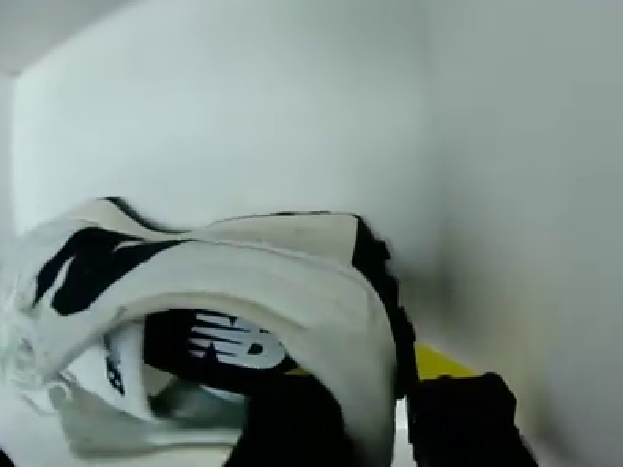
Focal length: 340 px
If you stretched a string from point (x=281, y=2) straight to point (x=205, y=127), how long would it be? A rough figure will do. Use a full sentence.
=> Point (x=205, y=127) lies at a distance from point (x=281, y=2) of about 8 centimeters.
What's the as-the-crow-flies distance from point (x=317, y=177) to point (x=123, y=71)? A rough figure will do. Use a full sentence.
=> Taking depth into account, point (x=317, y=177) and point (x=123, y=71) are 15 centimeters apart.
Please tell me the depth of point (x=172, y=183) as seen from the camera. A rough figure will do. Use a full sentence.
=> Point (x=172, y=183) lies at roughly 18 centimeters from the camera.
How far is point (x=281, y=2) from me, looking through this camera? A rough figure will do. Use a full sentence.
=> In this image, the depth of point (x=281, y=2) is roughly 15 centimeters.
From this vantage point, how far off is point (x=213, y=194)? A rough figure will do. Use a full sentence.
=> Relative to the camera, point (x=213, y=194) sits at a depth of 17 centimeters.
